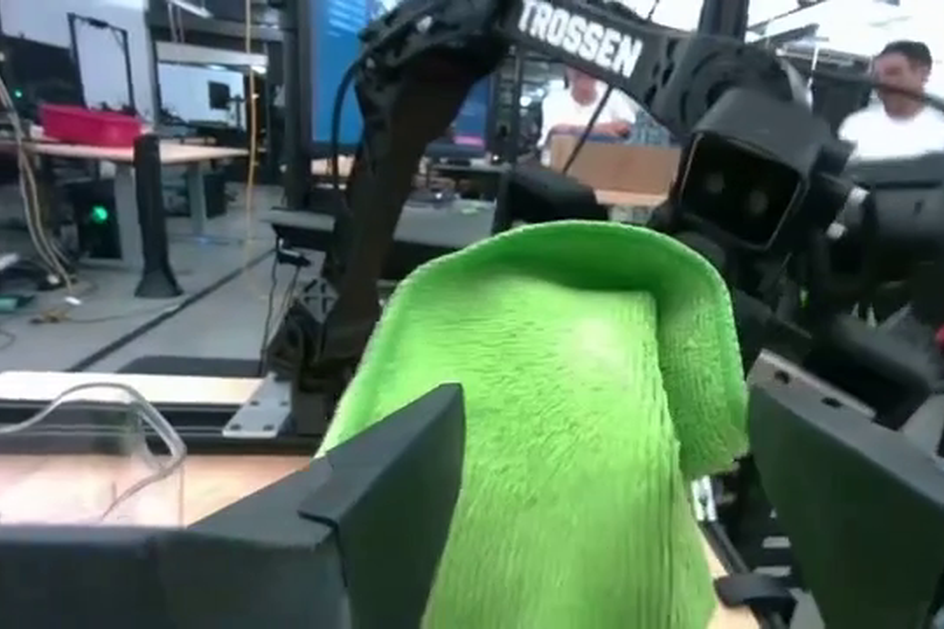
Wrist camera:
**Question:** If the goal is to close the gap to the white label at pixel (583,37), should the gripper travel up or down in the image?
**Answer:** up

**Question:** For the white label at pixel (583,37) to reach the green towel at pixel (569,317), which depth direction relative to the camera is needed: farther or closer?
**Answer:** closer

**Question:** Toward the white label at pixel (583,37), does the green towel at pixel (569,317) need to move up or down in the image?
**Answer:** up

